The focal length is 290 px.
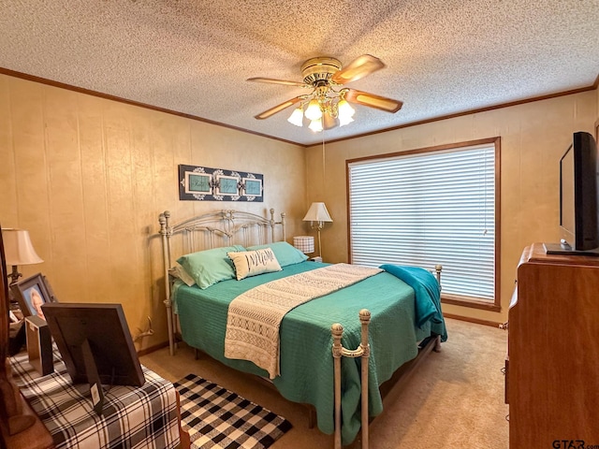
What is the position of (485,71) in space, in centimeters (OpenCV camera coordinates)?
(151, -125, 239)

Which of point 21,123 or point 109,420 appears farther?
point 21,123

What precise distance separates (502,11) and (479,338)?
2.92m

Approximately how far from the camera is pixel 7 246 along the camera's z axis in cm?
183

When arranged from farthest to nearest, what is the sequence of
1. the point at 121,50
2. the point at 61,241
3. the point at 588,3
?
the point at 61,241 > the point at 121,50 > the point at 588,3

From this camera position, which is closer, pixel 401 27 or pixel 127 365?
pixel 127 365

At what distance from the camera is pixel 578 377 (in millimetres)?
1104

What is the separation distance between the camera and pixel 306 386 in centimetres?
178

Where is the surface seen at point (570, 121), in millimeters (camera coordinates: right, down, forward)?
(2661, -1016, 2889)

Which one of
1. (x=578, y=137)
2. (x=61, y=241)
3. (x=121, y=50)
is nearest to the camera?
(x=578, y=137)

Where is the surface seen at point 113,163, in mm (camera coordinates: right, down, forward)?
(-1745, -576, 2762)

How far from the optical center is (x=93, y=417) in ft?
2.81

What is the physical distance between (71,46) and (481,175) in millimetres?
3924

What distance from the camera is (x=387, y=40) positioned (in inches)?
76.0

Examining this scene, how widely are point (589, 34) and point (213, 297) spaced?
10.5 feet

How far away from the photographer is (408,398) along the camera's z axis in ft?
7.25

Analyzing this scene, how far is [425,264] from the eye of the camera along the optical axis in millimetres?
3873

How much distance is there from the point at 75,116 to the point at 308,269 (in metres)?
2.63

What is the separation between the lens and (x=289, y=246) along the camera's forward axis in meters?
3.86

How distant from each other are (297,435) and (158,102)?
3102 mm

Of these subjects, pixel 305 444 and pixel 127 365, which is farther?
pixel 305 444

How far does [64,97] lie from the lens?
247cm

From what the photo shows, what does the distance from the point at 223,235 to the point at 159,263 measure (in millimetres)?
838
